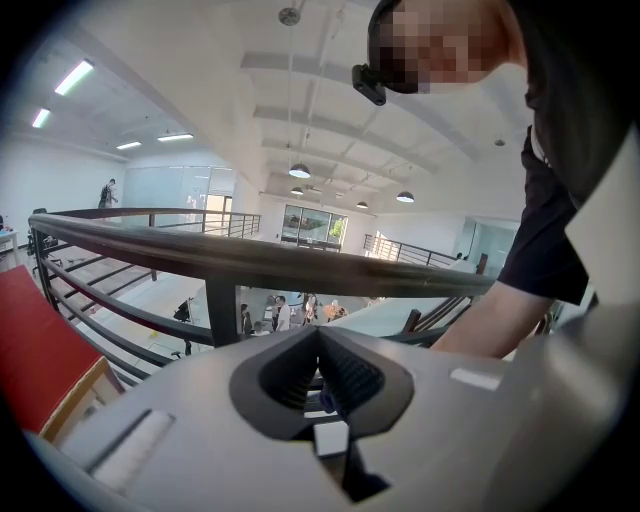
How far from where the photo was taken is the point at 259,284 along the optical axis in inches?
9.29

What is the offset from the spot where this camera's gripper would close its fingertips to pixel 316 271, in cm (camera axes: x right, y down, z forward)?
(-1.0, -3.0, 13.4)

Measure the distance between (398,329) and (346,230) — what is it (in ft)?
19.20

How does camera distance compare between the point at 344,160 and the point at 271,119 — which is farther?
the point at 344,160

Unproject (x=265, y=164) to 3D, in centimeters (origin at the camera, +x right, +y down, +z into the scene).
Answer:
(-214.3, -381.7, 547.1)

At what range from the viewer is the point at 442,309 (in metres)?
2.51

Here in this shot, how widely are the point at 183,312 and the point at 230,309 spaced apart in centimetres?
536.9

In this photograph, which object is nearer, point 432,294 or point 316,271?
point 316,271

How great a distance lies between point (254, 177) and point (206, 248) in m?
5.78

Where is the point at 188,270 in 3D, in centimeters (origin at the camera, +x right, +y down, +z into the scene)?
(-21.6, 2.2, 20.7)

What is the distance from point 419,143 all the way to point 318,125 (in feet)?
8.35

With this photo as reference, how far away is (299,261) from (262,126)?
16.128ft

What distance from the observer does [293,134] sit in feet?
11.68

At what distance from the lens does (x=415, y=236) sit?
472.1 centimetres

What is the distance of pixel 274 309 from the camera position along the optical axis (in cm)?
452.9

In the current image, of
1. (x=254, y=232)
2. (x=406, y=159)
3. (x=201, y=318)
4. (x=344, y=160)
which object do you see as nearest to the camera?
(x=201, y=318)

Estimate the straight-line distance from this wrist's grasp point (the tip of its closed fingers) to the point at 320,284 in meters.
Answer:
0.14

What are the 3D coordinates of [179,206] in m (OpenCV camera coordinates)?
(-4.332, -1.592, 3.636)

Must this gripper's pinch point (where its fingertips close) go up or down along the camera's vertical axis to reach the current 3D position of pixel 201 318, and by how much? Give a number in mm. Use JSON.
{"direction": "down", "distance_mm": 1257}

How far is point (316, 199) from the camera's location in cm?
707.6

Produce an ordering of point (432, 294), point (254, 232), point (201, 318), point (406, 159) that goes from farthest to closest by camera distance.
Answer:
point (254, 232) > point (406, 159) > point (201, 318) > point (432, 294)

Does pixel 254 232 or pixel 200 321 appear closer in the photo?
pixel 200 321

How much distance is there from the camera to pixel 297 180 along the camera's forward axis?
21.697ft

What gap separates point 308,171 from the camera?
3.09 meters

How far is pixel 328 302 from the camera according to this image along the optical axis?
724.2 cm

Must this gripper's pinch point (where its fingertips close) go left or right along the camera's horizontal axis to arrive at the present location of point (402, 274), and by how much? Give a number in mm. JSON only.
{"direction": "right", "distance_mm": 164}

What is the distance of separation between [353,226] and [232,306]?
778.6 cm
